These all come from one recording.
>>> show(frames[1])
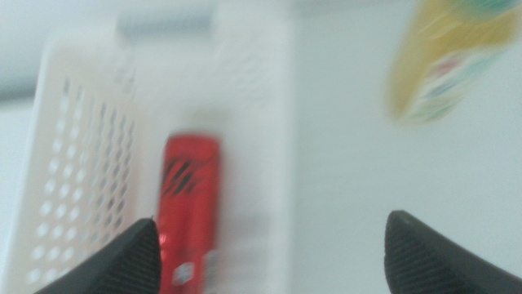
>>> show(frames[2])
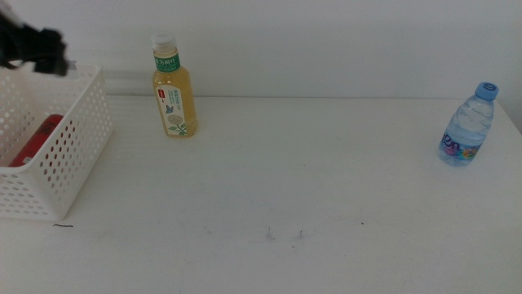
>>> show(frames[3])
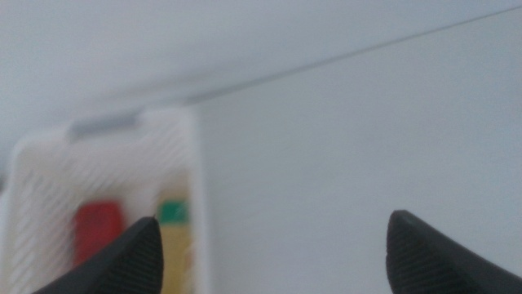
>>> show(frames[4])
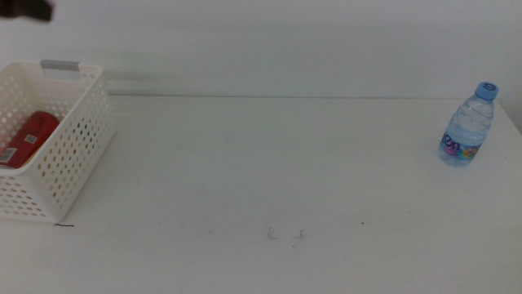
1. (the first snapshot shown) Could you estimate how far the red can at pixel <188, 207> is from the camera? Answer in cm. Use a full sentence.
The depth at the red can at pixel <188, 207> is 31.1 centimetres.
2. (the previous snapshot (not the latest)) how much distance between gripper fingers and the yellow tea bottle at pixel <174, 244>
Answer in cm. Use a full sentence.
The separation between the fingertips and the yellow tea bottle at pixel <174, 244> measures 34.9 centimetres.
